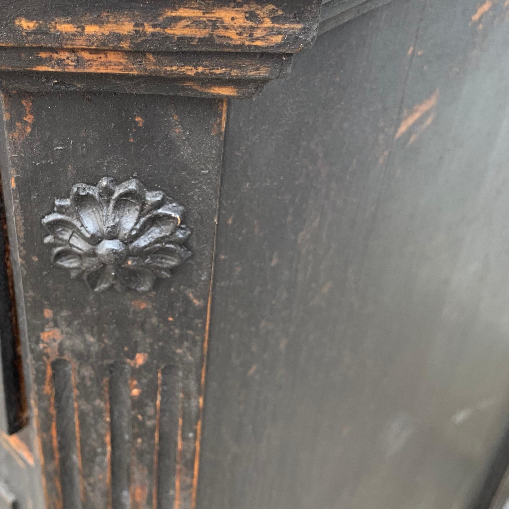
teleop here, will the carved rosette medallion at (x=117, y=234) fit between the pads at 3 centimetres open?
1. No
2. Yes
1
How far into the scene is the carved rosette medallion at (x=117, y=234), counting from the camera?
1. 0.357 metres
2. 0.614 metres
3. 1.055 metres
1
